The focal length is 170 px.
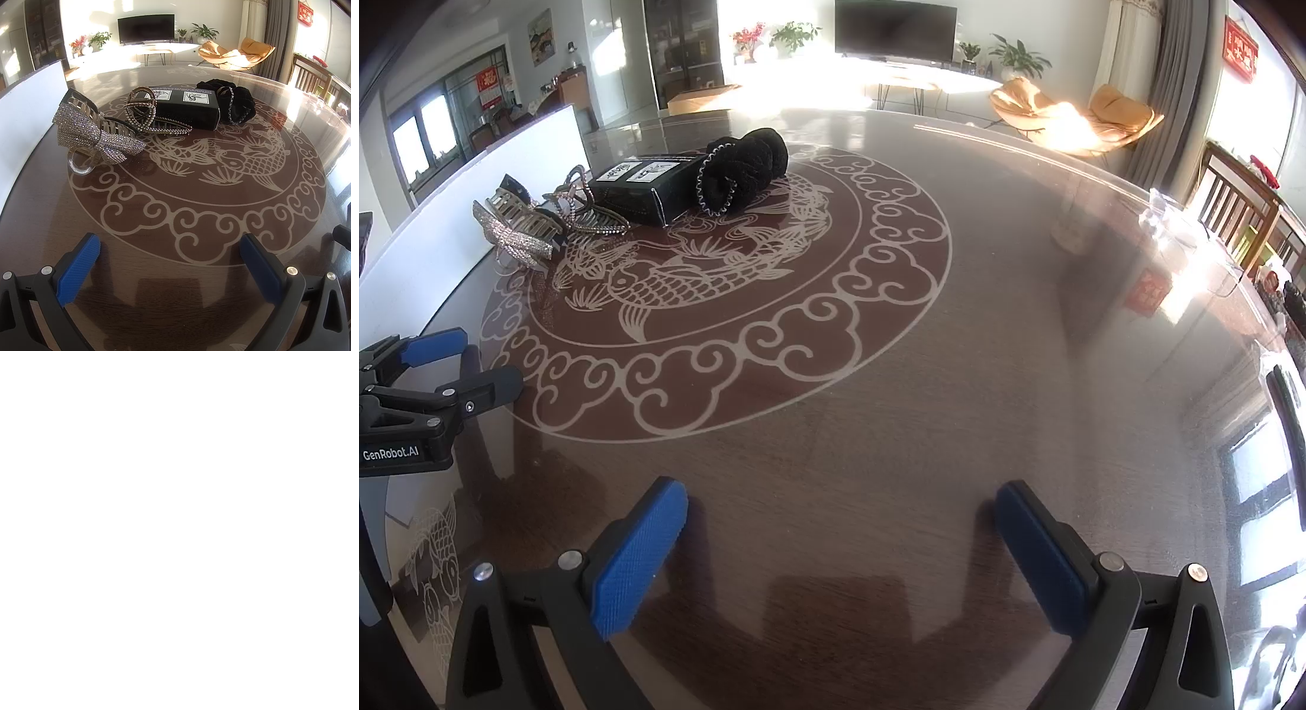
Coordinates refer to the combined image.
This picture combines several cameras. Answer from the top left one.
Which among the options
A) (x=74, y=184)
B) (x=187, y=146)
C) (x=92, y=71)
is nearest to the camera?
(x=74, y=184)

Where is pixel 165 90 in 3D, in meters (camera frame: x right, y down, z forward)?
(-0.012, -0.111, 0.195)

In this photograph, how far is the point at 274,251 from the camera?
104 millimetres

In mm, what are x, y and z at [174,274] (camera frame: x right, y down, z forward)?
(0, 65, 95)

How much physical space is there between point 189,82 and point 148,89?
20.5 cm

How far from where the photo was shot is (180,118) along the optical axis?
18.6cm

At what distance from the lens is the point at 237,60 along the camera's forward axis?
1.425 metres

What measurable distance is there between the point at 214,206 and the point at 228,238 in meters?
0.029

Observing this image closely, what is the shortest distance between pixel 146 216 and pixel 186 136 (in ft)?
0.345

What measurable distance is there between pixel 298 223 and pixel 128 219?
0.496 feet

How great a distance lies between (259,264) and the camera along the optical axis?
7.6 cm

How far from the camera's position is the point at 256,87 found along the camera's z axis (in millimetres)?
344

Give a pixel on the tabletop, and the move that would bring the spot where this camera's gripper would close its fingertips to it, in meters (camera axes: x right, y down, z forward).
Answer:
(200, 296), offset (0.023, 0.034, -0.042)

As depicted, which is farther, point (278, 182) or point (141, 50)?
point (141, 50)

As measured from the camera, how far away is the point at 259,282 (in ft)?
0.230

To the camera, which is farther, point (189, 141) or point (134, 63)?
point (134, 63)

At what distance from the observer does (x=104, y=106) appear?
0.793 feet

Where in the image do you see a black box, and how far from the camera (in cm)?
(186, 107), 17.5 cm

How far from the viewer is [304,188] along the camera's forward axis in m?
0.145
